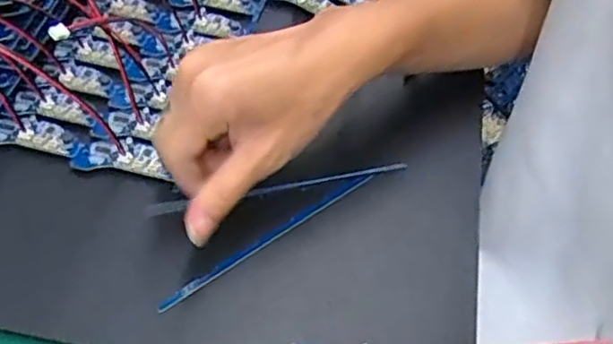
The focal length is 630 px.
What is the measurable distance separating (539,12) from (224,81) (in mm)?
219

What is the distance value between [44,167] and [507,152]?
0.29 meters

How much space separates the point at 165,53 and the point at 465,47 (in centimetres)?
20.4

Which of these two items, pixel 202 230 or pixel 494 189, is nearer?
pixel 202 230

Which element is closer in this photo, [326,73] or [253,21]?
[326,73]

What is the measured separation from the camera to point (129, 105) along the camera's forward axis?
412 mm

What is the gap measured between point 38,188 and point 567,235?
12.89 inches

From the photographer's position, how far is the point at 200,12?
0.47 meters

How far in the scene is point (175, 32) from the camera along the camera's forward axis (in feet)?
1.48

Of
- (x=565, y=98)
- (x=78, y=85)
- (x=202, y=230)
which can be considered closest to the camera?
(x=202, y=230)

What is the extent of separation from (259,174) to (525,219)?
0.641ft

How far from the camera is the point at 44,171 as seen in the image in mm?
381

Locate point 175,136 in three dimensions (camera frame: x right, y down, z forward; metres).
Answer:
(-0.067, -0.018, 0.322)

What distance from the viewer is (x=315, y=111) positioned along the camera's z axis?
1.068 ft

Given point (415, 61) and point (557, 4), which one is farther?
point (415, 61)

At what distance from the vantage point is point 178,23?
45.8cm

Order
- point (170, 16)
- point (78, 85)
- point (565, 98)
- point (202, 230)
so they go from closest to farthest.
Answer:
point (202, 230) < point (565, 98) < point (78, 85) < point (170, 16)

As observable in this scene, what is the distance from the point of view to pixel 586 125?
14.06 inches

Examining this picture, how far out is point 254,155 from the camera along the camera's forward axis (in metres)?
0.32

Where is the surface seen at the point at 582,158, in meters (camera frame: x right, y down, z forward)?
(0.162, -0.008, 0.368)

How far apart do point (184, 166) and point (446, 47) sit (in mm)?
172

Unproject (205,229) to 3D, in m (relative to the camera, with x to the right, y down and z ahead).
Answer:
(-0.051, 0.029, 0.316)

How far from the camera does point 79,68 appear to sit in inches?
16.58
